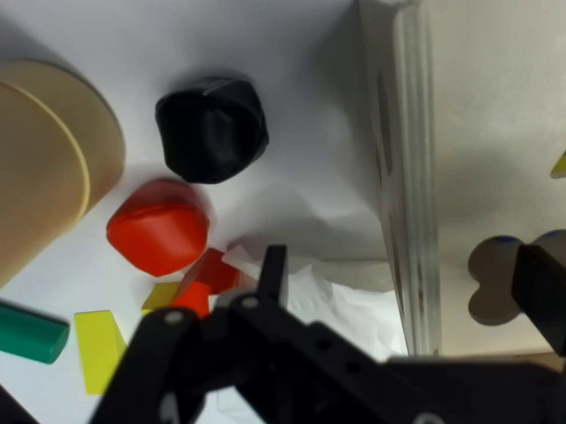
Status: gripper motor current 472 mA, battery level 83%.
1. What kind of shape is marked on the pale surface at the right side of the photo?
Dark rounded, lobed shapes
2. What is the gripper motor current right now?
The gripper motor current is 472 mA.
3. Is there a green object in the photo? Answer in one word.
Yes
4. Tell me how far into the scene pixel x=247, y=89 sits, measured from the camera. (Unit: centimetres)
About 23.2 cm.
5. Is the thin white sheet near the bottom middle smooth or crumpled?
Crumpled
6. In the actual world, pixel x=59, y=394 is how far from the point at x=485, y=194 in centimetres?
About 39.6 cm.
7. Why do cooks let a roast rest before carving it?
Resting helps the meat hold on to its juices so that less runs out when it is cut.
